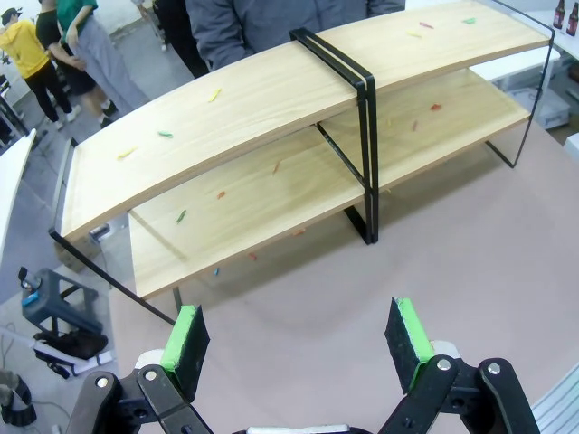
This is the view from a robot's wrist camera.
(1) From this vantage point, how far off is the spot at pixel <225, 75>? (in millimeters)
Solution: 440 mm.
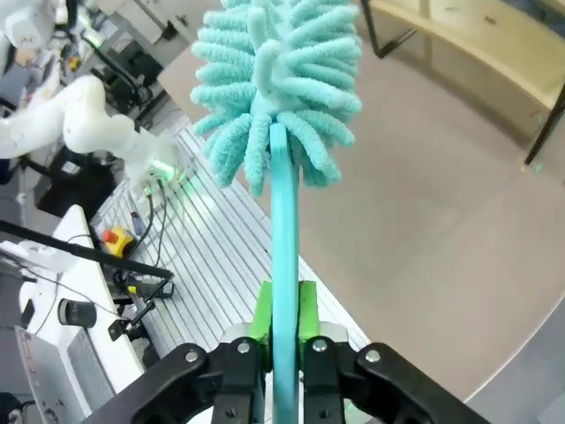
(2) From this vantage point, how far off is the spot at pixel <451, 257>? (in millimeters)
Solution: 476 mm.
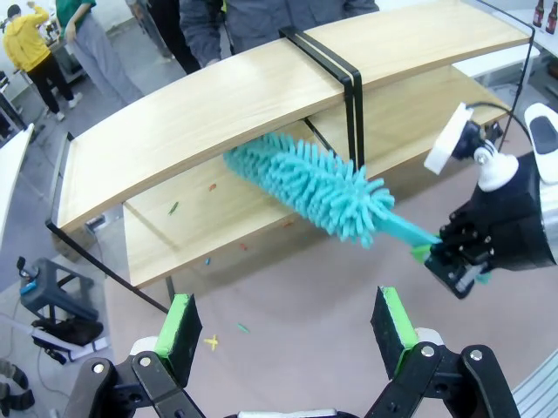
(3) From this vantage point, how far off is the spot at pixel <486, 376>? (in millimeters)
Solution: 75 mm.
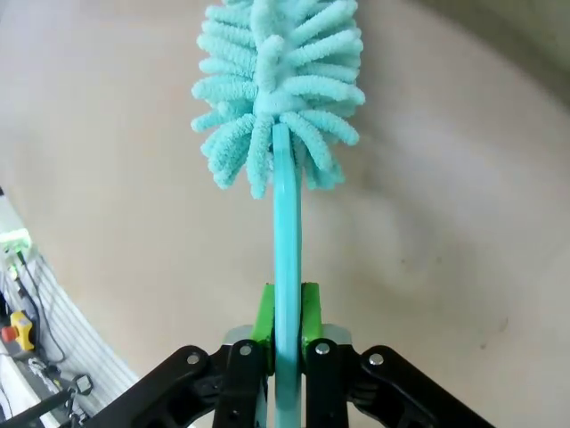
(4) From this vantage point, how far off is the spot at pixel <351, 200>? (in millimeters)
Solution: 226 mm.
